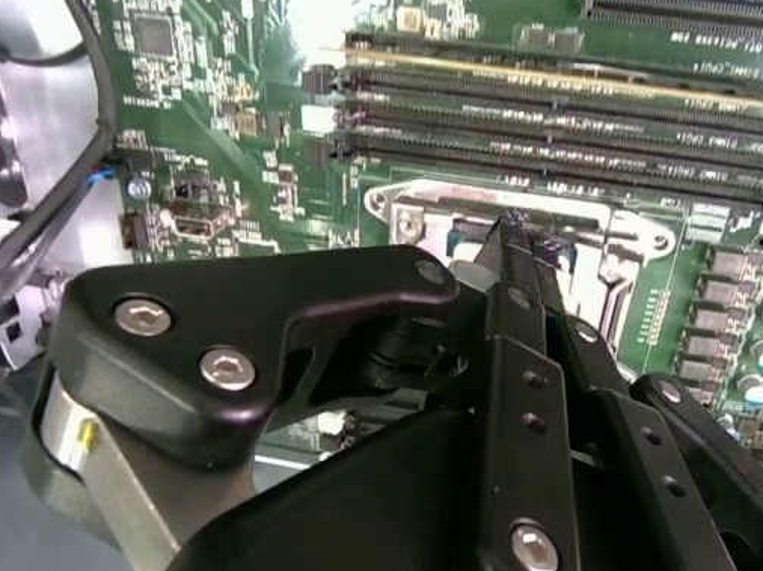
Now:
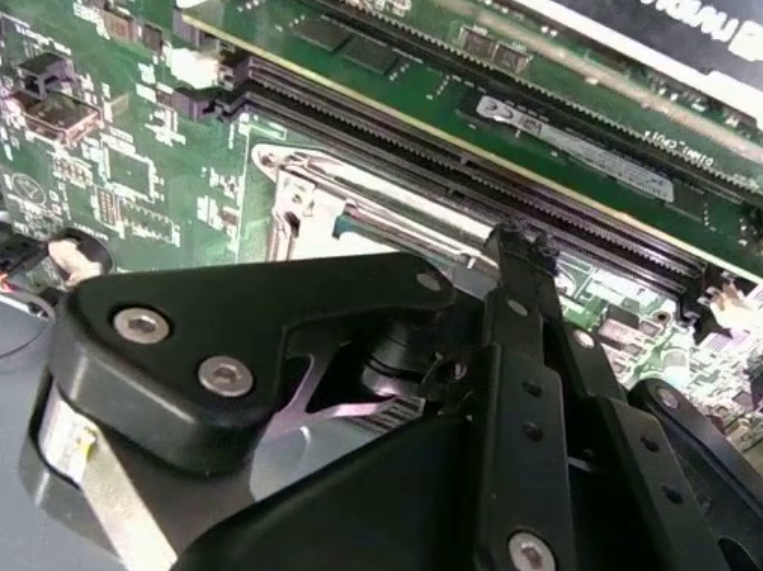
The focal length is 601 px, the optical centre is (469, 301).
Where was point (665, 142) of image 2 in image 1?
[713, 68]
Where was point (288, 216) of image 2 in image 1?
hidden
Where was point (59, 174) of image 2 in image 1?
hidden
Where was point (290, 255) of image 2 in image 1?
hidden
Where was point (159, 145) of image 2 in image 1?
[282, 224]
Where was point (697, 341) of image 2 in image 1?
out of view
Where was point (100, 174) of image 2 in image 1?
hidden
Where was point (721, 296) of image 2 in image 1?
out of view
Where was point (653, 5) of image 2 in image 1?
out of view
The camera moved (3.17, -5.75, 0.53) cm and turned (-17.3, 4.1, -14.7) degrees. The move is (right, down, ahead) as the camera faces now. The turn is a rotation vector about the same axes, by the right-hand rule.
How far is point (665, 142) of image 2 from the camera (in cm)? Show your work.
In image 1: (713, 68)
Lens distortion: small
Without the rotation = (713, 68) rotated by (17.3, -4.1, 14.7) degrees = (782, -81)
Shift in y = -81 - 142 = -223 px
Pixels from centre = -81 - 301 = -382 px
Depth = (focal length · move down - pixels from centre · move ahead) / shift = (601 · (-5.75) - (-382) · 0.53) / (-223) = (-3455.75 - (-202.46)) / (-223) = -3253.29 / (-223) = 14.6 cm
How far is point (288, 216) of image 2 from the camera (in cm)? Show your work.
In image 1: hidden, so can't triangulate
Estimated depth ≈ 18.4 cm
